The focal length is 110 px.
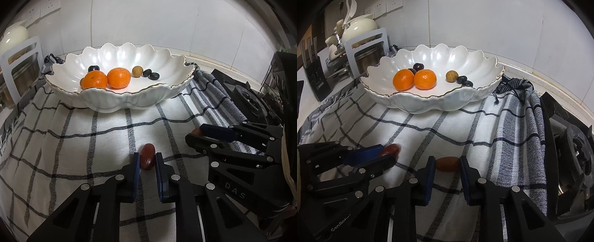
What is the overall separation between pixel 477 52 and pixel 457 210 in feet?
1.077

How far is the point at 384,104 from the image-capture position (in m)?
0.151

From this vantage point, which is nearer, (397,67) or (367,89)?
(367,89)

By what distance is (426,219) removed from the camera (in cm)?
8.9

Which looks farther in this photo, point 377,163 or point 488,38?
point 488,38

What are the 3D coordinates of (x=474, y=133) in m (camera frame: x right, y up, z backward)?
(0.038, -0.008, -0.154)

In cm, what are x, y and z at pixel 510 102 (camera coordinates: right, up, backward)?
(11.6, 4.7, -18.3)

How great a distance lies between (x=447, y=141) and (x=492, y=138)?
64 mm

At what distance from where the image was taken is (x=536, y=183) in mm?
76

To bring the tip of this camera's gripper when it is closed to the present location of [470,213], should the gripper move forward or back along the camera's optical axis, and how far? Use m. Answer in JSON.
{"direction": "back", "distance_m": 0.037}

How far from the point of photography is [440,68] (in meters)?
0.283

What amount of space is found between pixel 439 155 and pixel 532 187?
4.48 inches

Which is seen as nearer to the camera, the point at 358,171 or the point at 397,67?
the point at 358,171

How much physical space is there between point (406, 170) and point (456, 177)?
59mm

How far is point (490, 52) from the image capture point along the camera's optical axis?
0.264m

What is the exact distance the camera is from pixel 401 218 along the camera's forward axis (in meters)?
0.044

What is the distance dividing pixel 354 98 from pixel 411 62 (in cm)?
18.8

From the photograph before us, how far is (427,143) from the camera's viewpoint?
0.148 m

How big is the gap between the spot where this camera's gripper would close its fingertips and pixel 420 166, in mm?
34

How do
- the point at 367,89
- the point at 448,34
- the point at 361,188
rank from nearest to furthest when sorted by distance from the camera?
the point at 361,188, the point at 367,89, the point at 448,34

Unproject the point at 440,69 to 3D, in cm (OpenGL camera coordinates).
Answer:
(-1.8, 15.7, -28.1)

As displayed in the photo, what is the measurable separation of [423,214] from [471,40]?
39.5cm

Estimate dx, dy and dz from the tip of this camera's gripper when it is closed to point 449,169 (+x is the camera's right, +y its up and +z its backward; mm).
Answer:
(1, -8, 11)

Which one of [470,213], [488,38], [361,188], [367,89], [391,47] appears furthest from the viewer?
[391,47]

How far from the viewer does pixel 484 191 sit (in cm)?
6.7

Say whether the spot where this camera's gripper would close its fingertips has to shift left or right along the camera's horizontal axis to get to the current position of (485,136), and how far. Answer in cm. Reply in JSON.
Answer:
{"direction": "right", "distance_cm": 5.4}

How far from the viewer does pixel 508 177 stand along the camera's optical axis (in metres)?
0.109
